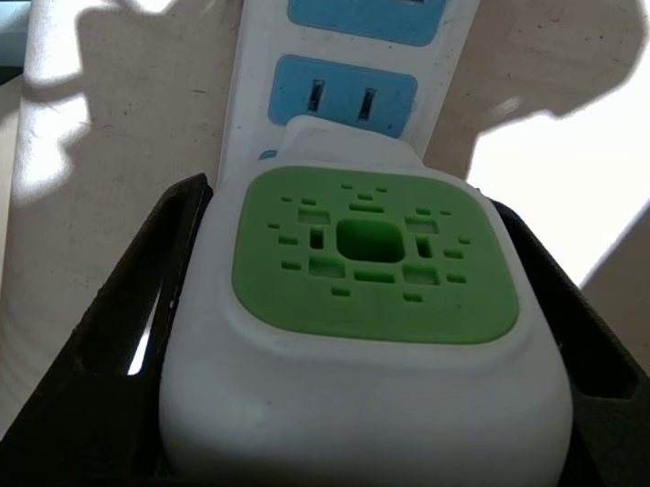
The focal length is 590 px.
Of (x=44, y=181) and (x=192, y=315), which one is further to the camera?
(x=44, y=181)

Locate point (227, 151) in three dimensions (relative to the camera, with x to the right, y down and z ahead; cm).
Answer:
(-2.6, -2.5, 15.4)

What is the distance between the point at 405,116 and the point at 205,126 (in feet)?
0.20

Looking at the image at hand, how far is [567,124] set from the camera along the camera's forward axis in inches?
7.39

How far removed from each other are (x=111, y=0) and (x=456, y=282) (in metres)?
0.12

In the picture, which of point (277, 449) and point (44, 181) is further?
point (44, 181)

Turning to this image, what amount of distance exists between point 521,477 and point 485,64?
0.433 ft

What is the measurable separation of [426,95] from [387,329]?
8.8cm

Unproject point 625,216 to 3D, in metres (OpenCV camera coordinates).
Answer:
(0.104, -0.010, 0.209)

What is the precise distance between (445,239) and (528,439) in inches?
1.16

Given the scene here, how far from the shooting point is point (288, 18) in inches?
5.28

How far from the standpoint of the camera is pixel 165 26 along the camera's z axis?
0.515 feet

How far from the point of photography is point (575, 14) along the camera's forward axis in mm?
167

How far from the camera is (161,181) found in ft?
0.60

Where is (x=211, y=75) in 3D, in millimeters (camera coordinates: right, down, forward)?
(-33, -49, 166)

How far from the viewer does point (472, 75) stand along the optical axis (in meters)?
0.18

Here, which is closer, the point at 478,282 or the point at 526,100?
the point at 478,282

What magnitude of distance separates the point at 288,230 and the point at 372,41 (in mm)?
72

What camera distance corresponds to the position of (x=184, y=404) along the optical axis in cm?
7.1

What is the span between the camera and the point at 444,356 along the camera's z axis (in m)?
0.07

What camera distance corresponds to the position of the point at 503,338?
0.08 m
